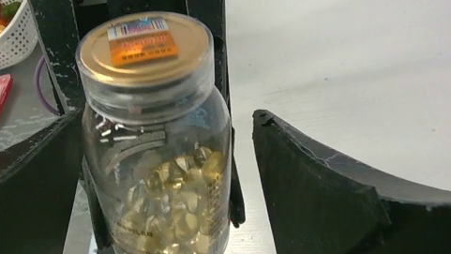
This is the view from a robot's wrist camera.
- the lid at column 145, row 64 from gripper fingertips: 2.1 in.
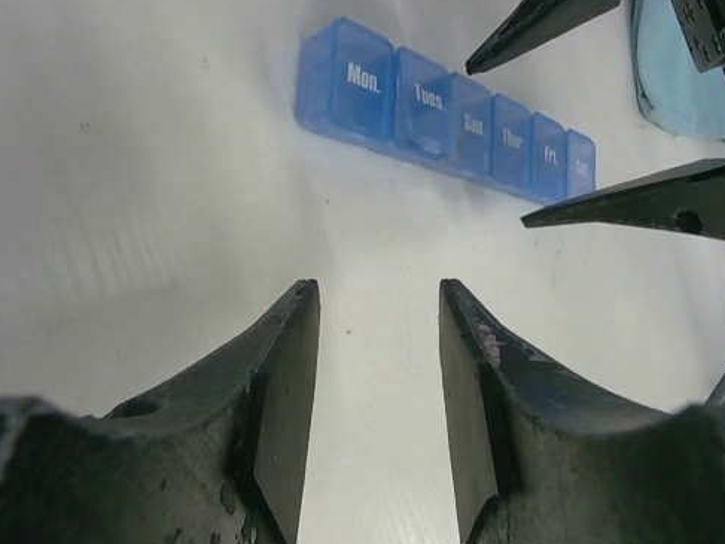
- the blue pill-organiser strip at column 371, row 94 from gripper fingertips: 3.1 in.
